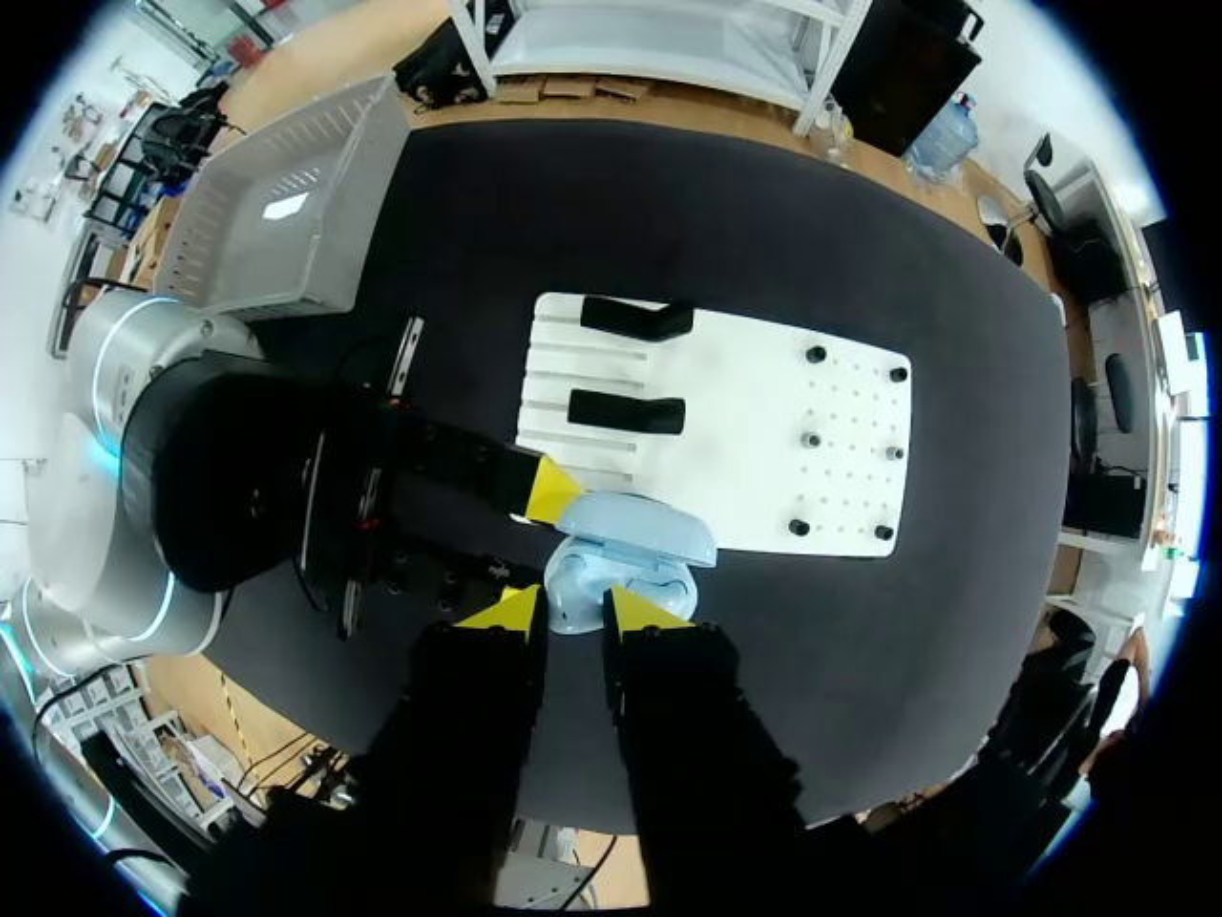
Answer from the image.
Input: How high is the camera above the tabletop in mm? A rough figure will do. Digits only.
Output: 267
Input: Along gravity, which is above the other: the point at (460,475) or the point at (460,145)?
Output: point at (460,475)
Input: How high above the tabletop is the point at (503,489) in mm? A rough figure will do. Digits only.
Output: 142
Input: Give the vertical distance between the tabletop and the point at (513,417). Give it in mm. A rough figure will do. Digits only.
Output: 0
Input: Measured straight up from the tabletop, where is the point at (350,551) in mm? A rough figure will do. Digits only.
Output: 144
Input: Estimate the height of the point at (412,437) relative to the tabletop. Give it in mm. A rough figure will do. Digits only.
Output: 143
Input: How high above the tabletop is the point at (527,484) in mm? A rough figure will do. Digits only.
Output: 142
